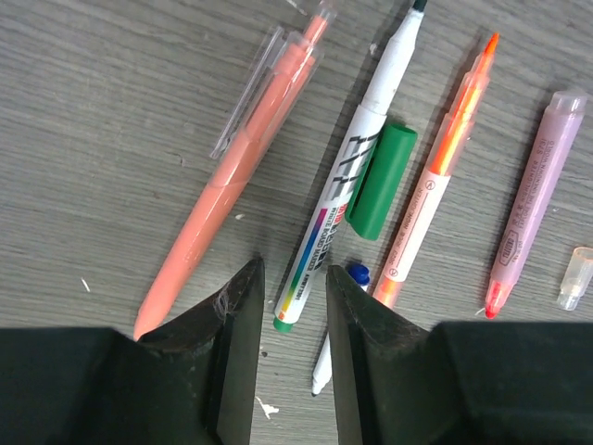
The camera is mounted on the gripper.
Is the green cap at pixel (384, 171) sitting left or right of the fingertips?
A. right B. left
A

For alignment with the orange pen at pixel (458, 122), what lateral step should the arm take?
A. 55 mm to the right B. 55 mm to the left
A

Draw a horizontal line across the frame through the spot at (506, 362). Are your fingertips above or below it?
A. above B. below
A

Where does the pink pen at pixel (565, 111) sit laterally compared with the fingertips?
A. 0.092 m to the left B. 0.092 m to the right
B

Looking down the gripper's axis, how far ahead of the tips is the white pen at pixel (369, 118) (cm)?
1.5 cm

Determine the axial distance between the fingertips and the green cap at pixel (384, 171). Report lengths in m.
0.011 m

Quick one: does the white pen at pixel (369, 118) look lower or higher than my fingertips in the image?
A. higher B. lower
A

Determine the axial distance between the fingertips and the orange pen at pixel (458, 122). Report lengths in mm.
20 mm

